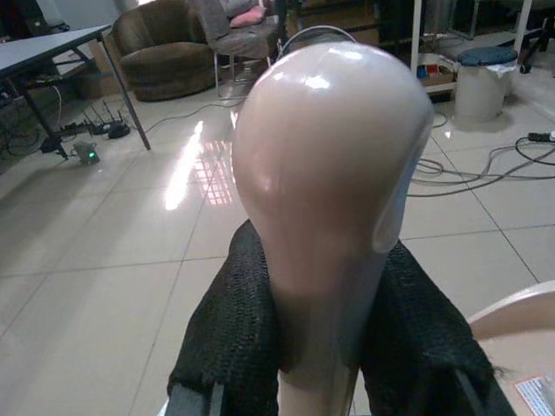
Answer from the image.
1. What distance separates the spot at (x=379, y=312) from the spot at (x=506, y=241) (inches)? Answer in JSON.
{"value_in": 44.7}
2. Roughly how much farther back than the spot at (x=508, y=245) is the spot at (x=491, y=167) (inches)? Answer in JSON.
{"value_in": 11.9}
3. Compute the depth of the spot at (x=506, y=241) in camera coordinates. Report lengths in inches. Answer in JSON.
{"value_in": 39.7}
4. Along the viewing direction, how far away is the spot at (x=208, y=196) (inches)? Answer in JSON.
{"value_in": 57.7}
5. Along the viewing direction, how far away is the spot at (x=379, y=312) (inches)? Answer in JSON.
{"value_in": 2.8}
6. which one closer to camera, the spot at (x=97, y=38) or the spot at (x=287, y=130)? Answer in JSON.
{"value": "spot at (x=287, y=130)"}
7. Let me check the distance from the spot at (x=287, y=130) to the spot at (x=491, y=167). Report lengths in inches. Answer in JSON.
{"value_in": 57.8}
